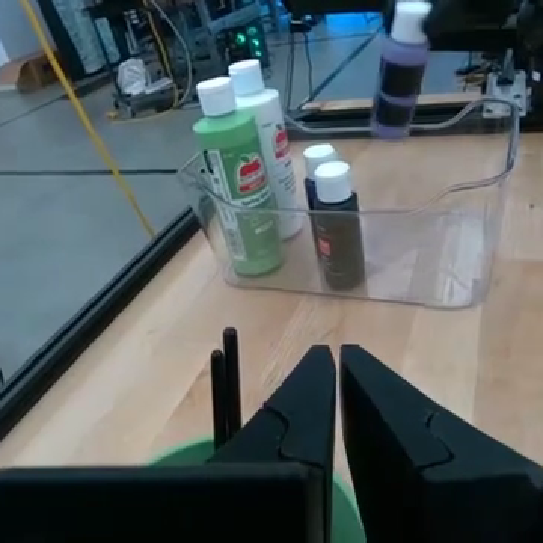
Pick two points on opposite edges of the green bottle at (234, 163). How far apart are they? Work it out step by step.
Real span ≈ 15.6 cm
Opposite edges: (211, 79), (266, 272)
Span in pixels = sqrt((266 - 211)^2 + (272 - 79)^2) = 201 px
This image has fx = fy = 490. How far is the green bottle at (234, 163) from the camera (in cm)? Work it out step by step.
Depth = focal length * real span / span in pixels = 490 * 15.6 / 201 = 38.0 cm
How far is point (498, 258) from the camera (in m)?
0.400
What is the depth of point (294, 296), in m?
0.409
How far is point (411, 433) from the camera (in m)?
0.066
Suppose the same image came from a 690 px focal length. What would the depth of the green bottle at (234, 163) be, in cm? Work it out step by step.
Depth = focal length * real span / span in pixels = 690 * 15.6 / 201 = 53.6 cm
